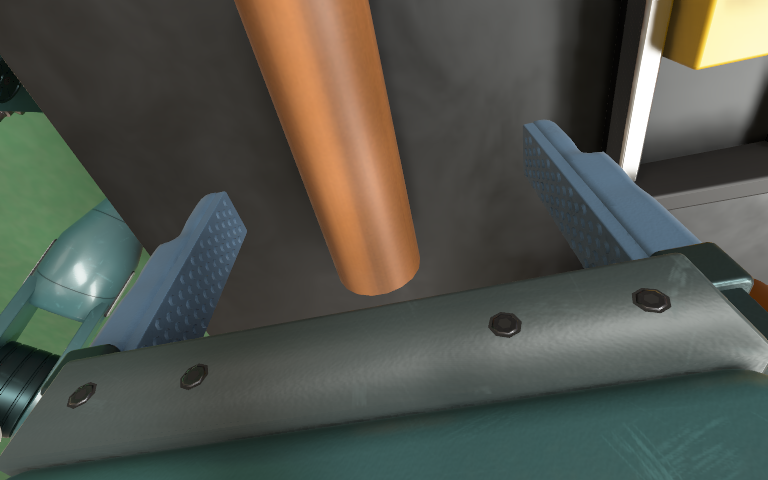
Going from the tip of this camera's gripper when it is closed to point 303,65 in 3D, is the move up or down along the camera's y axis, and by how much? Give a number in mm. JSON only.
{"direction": "up", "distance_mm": 50}

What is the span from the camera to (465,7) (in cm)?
20.2

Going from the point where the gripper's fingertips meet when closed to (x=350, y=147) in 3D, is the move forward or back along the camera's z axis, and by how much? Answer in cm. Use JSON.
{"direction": "forward", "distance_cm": 3.7}

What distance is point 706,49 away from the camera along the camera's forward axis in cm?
16.8

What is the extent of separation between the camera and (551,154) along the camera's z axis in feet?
0.389

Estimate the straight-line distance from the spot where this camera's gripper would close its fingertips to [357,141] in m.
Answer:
0.045

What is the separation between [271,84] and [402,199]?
0.294 ft

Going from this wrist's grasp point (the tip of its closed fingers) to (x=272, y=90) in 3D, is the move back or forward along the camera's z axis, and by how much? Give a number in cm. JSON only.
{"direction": "forward", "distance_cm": 3.0}

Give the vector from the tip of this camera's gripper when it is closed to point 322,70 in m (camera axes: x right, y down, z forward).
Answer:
(-0.022, -0.049, 0.015)

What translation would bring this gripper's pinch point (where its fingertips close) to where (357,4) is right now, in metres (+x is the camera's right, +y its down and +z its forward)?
(-0.007, -0.075, 0.013)

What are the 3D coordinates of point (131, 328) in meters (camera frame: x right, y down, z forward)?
(-0.062, 0.022, 0.098)

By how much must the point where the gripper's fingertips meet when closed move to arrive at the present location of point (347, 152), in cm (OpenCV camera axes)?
(-1.4, -1.9, 3.8)

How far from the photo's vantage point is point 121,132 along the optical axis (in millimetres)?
237

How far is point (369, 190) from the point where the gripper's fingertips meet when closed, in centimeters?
5.3

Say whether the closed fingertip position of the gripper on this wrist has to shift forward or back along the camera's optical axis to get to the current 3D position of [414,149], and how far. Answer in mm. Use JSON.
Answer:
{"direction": "forward", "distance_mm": 98}

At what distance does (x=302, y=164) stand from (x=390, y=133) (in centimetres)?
4.7

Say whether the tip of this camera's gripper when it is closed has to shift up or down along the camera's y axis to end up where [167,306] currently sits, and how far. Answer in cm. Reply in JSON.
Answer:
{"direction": "down", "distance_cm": 4.0}

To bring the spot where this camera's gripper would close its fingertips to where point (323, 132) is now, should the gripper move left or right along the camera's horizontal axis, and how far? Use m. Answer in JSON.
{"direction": "left", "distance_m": 0.024}

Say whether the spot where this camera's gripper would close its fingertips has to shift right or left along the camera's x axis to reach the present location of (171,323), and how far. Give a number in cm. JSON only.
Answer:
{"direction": "left", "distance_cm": 5.4}

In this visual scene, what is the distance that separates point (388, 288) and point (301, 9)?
154mm
